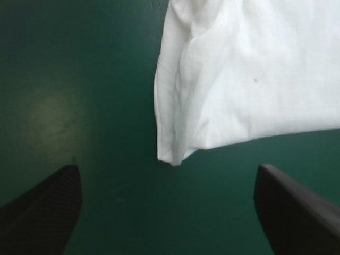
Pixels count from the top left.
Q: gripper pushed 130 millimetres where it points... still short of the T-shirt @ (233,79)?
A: No.
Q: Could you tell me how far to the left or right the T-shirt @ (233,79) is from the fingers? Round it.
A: 0.05 metres right.
